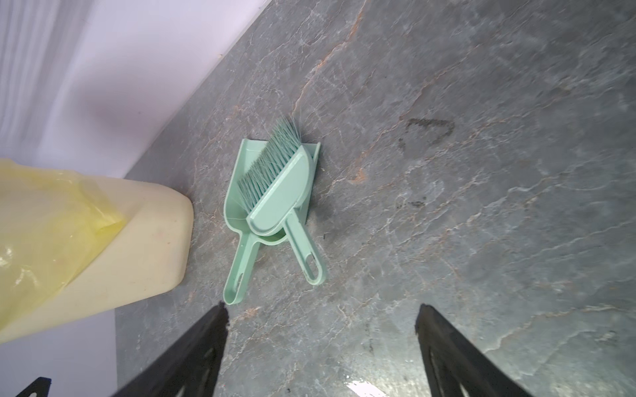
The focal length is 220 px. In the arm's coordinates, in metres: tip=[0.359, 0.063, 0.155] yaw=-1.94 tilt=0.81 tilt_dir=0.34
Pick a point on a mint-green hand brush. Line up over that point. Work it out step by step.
Mint-green hand brush: pixel (275, 185)
Going straight down, the gripper lands at: (405, 263)
Offset right in the image ≈ -0.147 m
Offset up in the image ≈ 0.080 m
Image right, in the arm's axes = (cos(yaw), sin(yaw)) = (cos(-1.94), sin(-1.94)) = (-0.361, -0.933)
Image up, in the arm's axes = (-sin(yaw), cos(yaw)) = (0.933, -0.361)
Move = offset right · image right + offset up · image up = -0.147 · (-0.361, -0.933) + 0.080 · (0.933, -0.361) = (0.128, 0.108) m
Target = tip + move = (0.359, 0.063) + (0.128, 0.108) = (0.487, 0.171) m
Length of the move = √(0.128² + 0.108²) = 0.167 m
Already lined up (within 0.02 m)? 0.167 ≥ 0.02, so no
